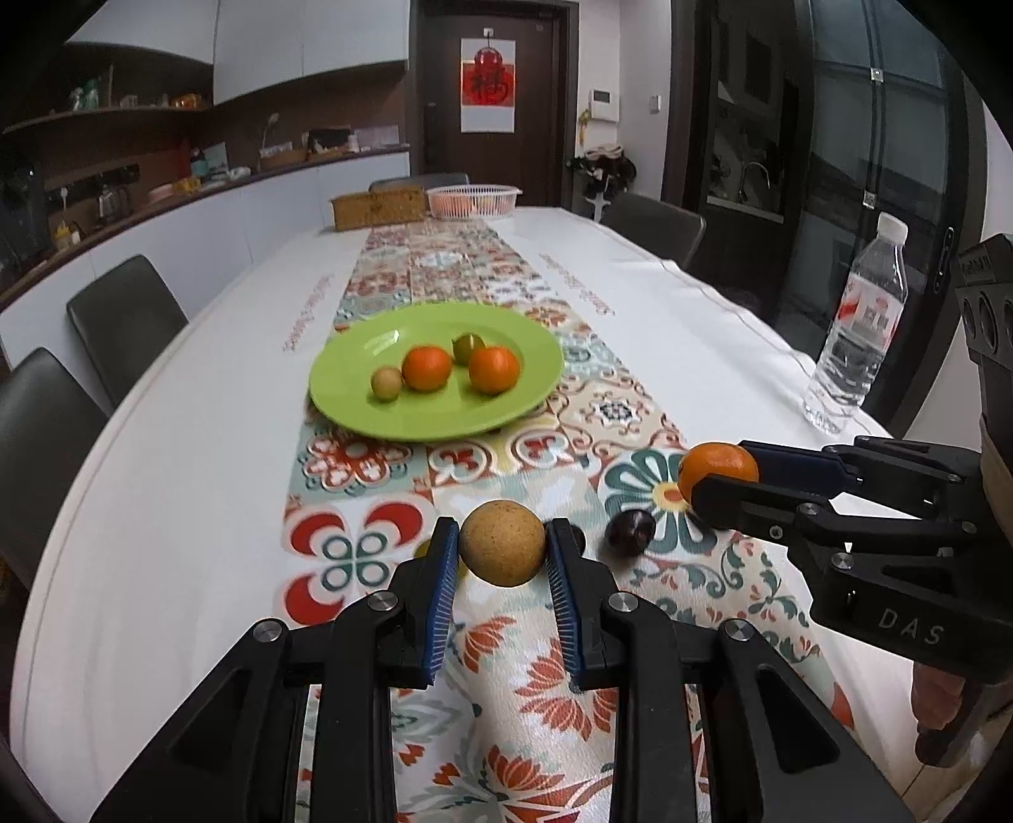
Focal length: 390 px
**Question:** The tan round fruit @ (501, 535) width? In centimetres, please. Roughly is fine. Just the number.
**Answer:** 3

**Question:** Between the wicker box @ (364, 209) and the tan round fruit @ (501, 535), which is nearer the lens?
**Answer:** tan round fruit

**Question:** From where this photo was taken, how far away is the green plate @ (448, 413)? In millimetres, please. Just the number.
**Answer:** 285

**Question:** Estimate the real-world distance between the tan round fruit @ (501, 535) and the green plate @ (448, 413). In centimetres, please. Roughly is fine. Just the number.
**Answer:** 19

